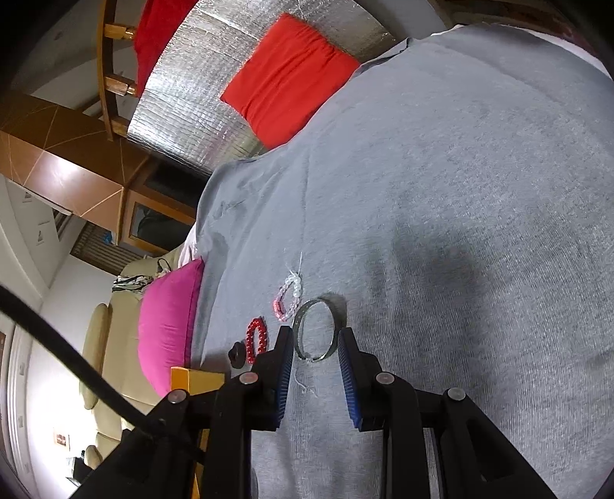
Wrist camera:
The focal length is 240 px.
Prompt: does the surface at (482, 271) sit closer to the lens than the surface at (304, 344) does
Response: yes

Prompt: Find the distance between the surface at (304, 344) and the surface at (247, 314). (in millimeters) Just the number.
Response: 157

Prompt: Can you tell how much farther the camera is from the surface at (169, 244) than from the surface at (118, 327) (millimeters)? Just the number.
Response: 321

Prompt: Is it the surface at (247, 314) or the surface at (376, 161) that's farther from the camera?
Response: surface at (247, 314)

